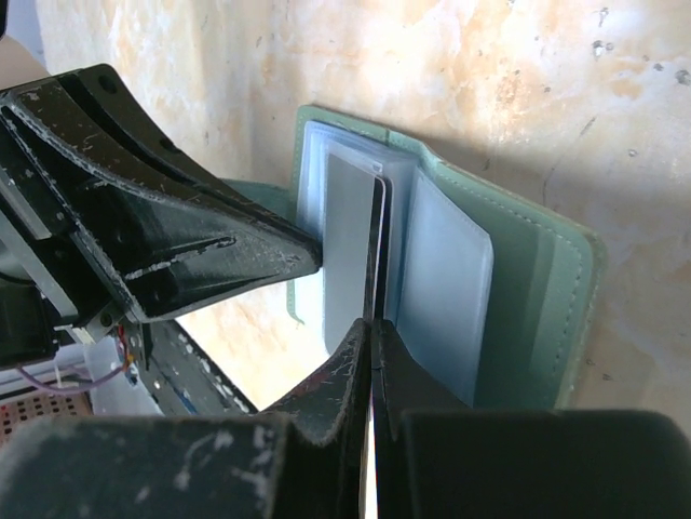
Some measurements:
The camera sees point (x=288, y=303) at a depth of 9.6 inches.
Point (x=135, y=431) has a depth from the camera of 1.3 inches.
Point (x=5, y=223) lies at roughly 7.1 inches from the camera.
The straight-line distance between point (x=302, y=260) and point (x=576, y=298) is 4.4 inches.
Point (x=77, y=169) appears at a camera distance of 7.3 inches.
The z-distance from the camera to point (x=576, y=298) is 4.5 inches.
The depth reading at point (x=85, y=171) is 7.4 inches.
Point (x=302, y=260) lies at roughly 7.7 inches from the camera.
